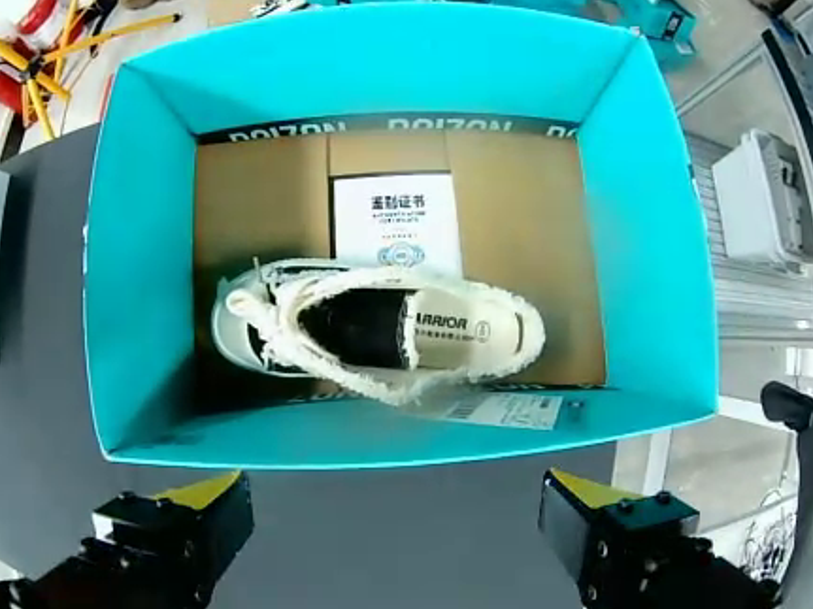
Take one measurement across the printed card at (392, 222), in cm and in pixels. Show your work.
Physical size: about 11.2 cm
Opposite edges: (332, 222), (457, 222)
Apparent size = 457 - 332 = 125 px
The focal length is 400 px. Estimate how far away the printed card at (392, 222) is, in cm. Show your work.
Distance from the camera = focal length * physical size / apparent size = 400 * 11.2 / 125 = 35.8 cm
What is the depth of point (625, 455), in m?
1.10
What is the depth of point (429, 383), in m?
0.26
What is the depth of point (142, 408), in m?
0.24
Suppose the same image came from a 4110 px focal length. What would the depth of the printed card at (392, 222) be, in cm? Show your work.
Distance from the camera = focal length * physical size / apparent size = 4110 * 11.2 / 125 = 368.3 cm
